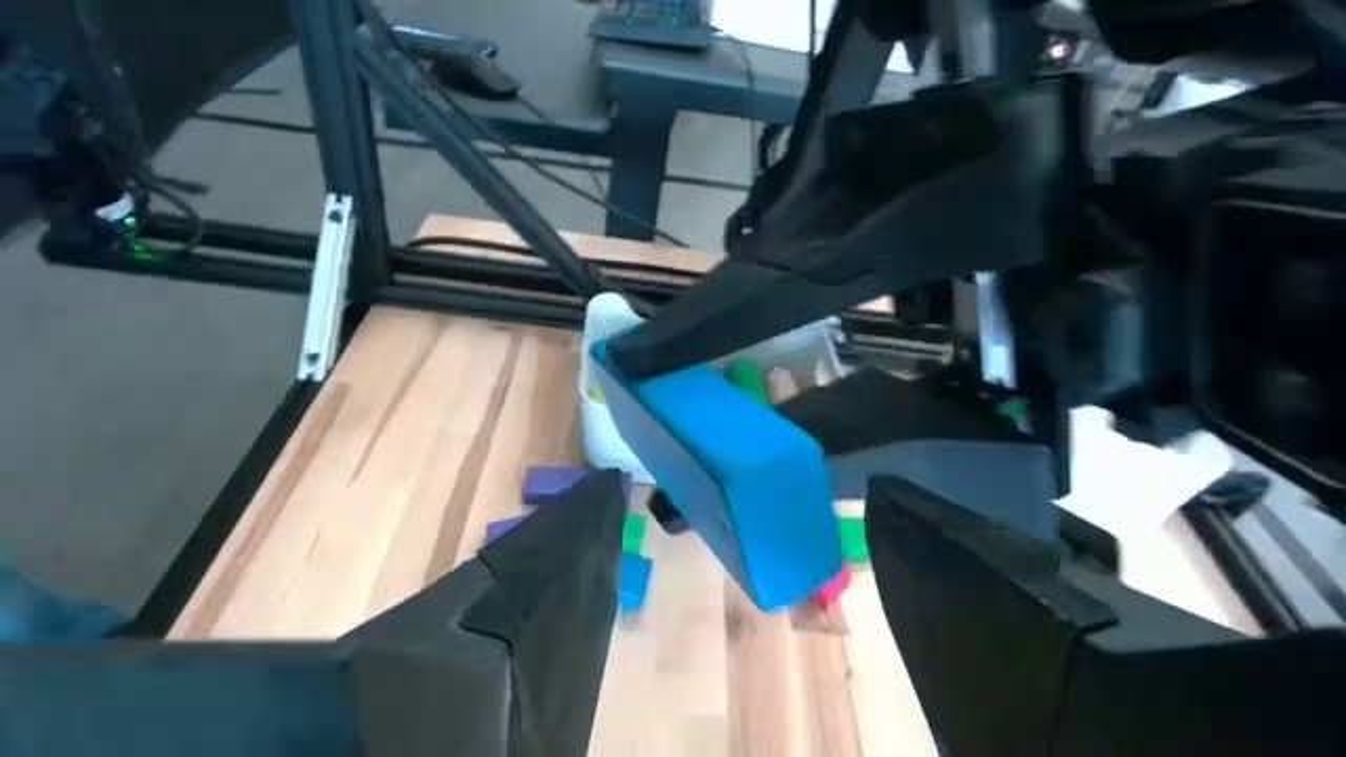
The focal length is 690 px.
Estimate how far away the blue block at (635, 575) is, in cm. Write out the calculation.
Real size ≈ 3.3 cm
Edges: (635, 556), (635, 610)
Size in pixels = 610 - 556 = 54 px
Distance = focal length · real size / size in pixels = 690 · 3.3 / 54 = 42.2 cm
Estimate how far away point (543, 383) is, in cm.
57.9
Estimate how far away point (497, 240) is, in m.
0.708
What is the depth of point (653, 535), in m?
0.480
